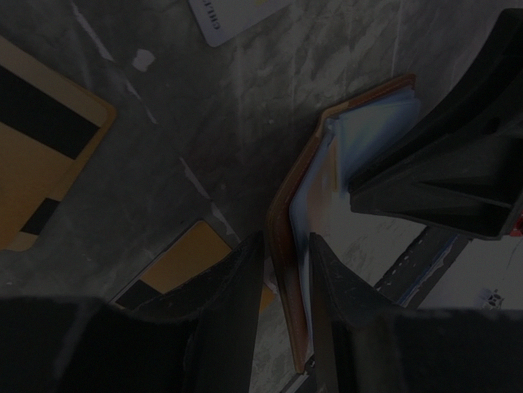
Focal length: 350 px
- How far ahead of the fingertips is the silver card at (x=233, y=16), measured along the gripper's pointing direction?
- about 4.9 cm
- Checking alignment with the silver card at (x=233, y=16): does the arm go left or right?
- left
